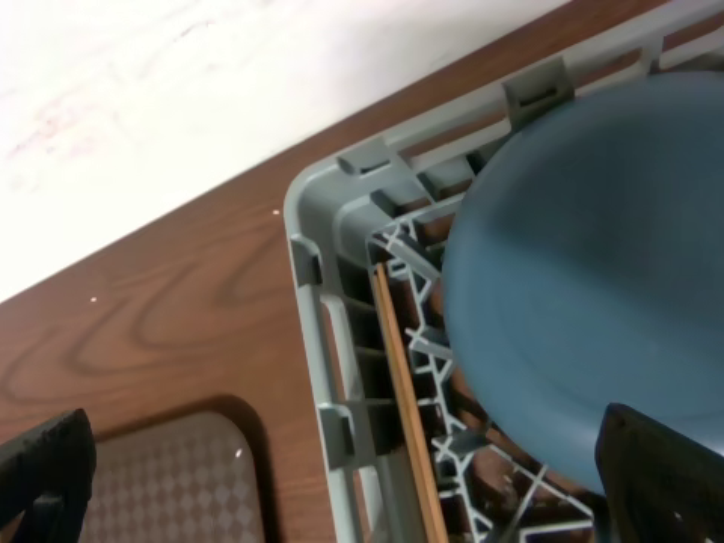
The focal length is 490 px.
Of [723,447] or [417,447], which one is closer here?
[723,447]

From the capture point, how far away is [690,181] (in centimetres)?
19.6

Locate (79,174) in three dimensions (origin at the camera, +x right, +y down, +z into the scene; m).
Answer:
(-0.231, -0.079, 0.391)

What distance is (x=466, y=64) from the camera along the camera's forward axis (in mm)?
371

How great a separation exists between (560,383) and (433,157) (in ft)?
0.48

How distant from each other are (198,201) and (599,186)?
1.171 feet

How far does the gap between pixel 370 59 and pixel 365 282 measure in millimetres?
163

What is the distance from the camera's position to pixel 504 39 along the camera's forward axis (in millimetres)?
362

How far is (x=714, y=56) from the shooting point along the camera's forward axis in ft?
0.70

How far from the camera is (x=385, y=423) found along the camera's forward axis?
0.29m

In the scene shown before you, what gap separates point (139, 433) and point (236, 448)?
0.346ft

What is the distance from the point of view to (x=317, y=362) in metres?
0.25

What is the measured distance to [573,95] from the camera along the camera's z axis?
244mm

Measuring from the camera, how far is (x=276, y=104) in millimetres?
374

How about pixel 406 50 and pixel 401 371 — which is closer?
pixel 401 371

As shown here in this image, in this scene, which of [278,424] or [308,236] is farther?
[278,424]

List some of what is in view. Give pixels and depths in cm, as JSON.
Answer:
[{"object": "plate", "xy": [625, 240], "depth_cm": 20.3}]

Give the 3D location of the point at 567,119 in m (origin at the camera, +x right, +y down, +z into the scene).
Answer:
(0.092, -0.068, 0.220)
